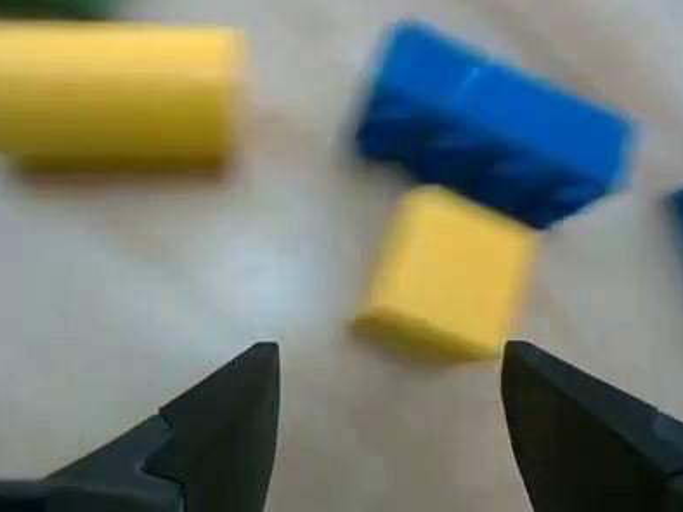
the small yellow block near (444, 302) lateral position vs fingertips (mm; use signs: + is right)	+13
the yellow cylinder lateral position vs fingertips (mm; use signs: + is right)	-66
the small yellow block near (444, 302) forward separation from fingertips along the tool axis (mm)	18
